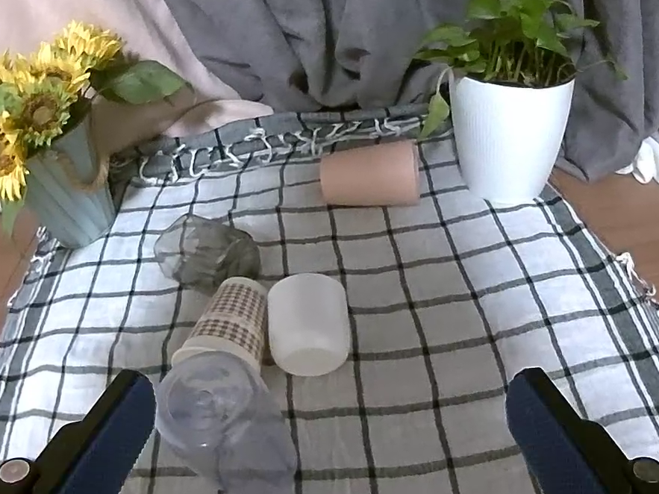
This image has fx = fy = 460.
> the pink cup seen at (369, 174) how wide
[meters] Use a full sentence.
From the image, the width of the pink cup seen at (369, 174) is estimated at 0.066 m.
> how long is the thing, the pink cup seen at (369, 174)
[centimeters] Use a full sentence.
In real life, the pink cup seen at (369, 174) is about 10.8 cm long.
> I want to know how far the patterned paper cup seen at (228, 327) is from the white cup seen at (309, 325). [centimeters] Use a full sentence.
The vector from the patterned paper cup seen at (228, 327) to the white cup seen at (309, 325) has a length of 6.2 cm.
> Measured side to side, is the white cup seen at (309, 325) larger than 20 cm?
no
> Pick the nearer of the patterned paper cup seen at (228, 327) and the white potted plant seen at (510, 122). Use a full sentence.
Checking the patterned paper cup seen at (228, 327) against the white potted plant seen at (510, 122), the one with less depth is the patterned paper cup.
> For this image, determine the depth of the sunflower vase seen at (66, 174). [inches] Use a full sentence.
From where the picture was taken, the sunflower vase seen at (66, 174) is about 18.7 in away.
